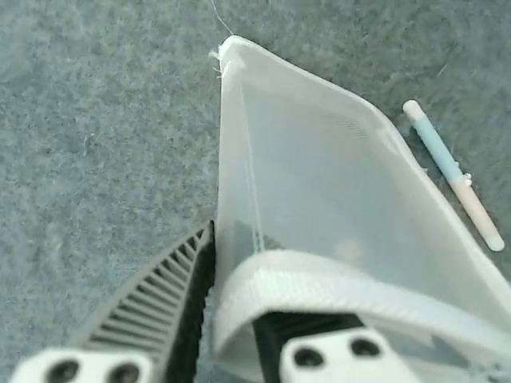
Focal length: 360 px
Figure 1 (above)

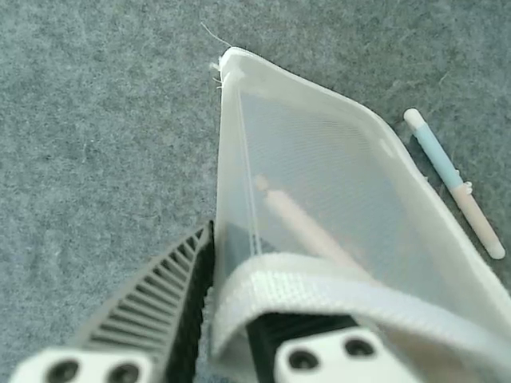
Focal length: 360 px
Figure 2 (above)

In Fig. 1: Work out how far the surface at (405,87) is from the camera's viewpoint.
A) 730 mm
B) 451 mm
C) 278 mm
C) 278 mm
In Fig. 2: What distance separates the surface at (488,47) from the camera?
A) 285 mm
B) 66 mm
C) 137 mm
A) 285 mm
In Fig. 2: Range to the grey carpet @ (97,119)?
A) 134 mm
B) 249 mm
B) 249 mm
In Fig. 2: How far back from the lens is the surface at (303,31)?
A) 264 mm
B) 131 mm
A) 264 mm
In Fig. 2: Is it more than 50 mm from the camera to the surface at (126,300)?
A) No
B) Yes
B) Yes
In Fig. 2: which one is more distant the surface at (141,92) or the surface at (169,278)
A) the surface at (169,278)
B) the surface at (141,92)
B) the surface at (141,92)
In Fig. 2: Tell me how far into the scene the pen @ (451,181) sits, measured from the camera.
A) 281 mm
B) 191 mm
A) 281 mm
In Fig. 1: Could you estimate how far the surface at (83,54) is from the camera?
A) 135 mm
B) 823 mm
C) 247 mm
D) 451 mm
C) 247 mm
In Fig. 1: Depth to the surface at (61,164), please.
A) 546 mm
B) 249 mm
B) 249 mm
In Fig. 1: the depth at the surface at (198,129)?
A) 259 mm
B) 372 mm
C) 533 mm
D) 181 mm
A) 259 mm
